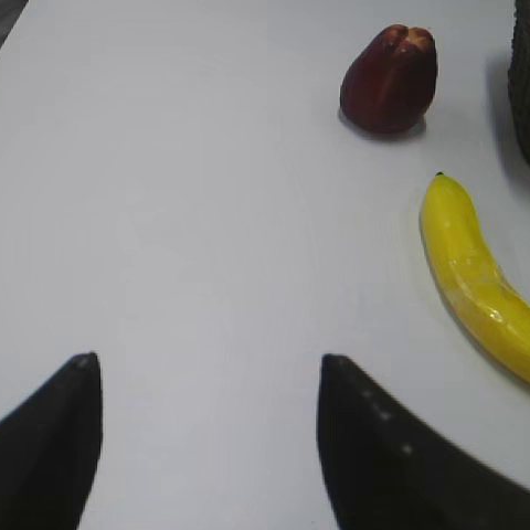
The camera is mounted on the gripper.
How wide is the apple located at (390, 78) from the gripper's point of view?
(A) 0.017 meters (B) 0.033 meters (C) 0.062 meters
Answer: C
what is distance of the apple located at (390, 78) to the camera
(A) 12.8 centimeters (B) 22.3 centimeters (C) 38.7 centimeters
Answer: C
